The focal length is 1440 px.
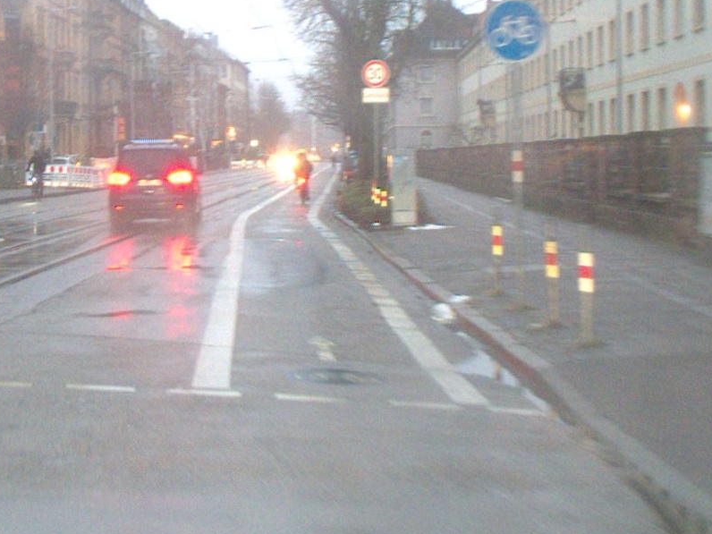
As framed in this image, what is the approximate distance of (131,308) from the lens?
14.9 m

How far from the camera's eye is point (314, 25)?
33.5m

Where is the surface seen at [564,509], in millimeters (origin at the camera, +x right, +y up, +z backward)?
(1613, -1802, -11751)

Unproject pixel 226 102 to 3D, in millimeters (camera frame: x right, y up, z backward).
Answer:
(-3006, 3660, -33475)

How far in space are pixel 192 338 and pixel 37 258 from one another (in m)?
57.1

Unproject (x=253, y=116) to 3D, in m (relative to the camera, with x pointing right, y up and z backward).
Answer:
(-2.38, 3.35, -33.68)

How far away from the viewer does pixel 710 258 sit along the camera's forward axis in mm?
18221

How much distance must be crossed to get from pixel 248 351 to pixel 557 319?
3.04 m

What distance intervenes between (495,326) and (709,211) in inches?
194

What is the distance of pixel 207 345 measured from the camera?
1198 centimetres

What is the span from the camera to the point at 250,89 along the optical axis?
33.5 m

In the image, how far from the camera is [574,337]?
11988mm

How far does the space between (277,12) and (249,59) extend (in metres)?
1.25

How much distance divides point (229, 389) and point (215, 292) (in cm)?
610

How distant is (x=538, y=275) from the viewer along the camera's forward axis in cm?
1449

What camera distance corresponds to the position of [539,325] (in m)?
12.9

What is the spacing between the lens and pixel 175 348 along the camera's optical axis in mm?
11666
